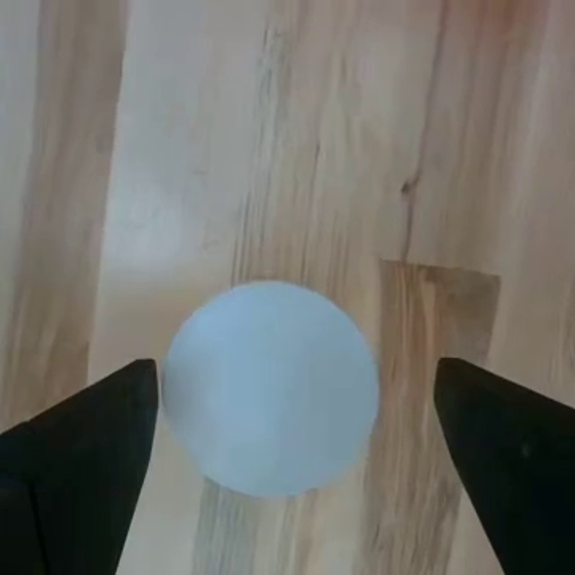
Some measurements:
Prompt: Could you estimate how far the pill bottle @ <270, 385> is from the fingertips of the gripper?
A: 8.7cm B: 0.9cm C: 4.0cm D: 1.9cm
Response: B

